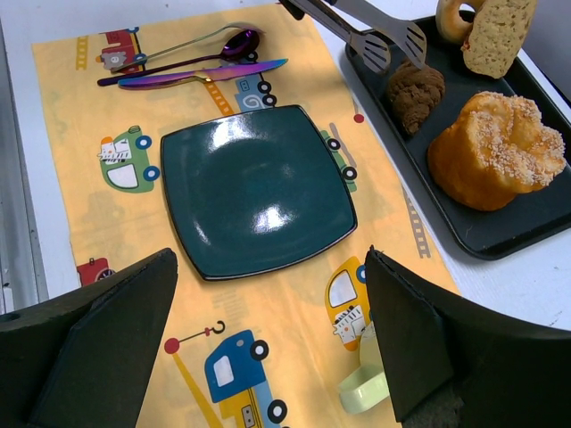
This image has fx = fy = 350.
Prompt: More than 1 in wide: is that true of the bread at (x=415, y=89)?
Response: Yes.

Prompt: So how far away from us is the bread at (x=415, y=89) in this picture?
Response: 423 mm.

